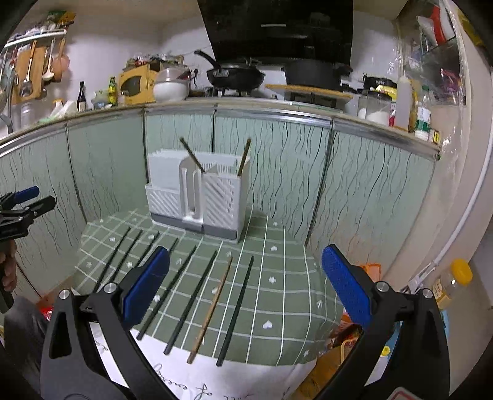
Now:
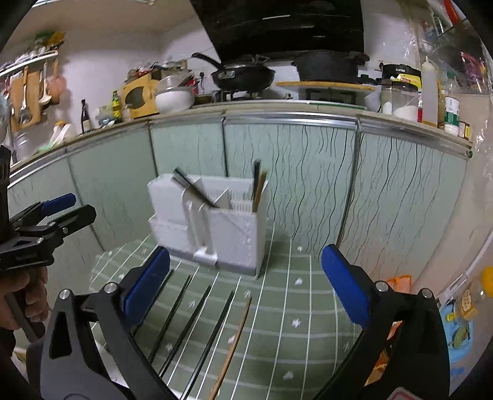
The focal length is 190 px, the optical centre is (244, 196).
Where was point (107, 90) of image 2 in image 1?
[105, 75]
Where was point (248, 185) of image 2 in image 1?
[234, 160]
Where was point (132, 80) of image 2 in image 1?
[130, 69]
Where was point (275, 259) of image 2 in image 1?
[253, 230]
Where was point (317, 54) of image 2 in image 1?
[305, 62]
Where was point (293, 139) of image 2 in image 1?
[275, 133]
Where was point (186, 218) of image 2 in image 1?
[180, 183]
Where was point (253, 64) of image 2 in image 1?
[246, 66]
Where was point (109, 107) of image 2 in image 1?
[105, 92]
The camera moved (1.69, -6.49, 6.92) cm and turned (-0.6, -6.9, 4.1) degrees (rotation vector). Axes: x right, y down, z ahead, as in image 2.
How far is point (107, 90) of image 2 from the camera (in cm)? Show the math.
Same point in image 1: (105, 75)
Lens distortion: too large to triangulate
Depth by eye ~ 92.5 cm
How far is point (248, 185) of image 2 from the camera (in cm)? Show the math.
Same point in image 1: (234, 160)
Lens distortion: small
Without the rotation = (234, 160) rotated by (0.6, 6.9, -4.1) degrees = (254, 158)
Parallax in y = 158 - 185 = -27 px
Pixels from centre = 158 - 196 = -38 px
Depth = (focal length * move down - pixels from centre * move ahead) / parallax = (190 * (-6.49) - (-38) * 6.92) / (-27) = (-1233.1 - (-262.96)) / (-27) = -970.14 / (-27) = 35.9 cm
